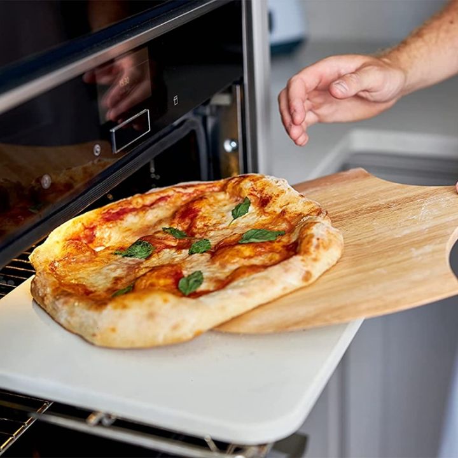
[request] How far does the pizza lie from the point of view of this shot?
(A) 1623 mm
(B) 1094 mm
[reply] (B) 1094 mm
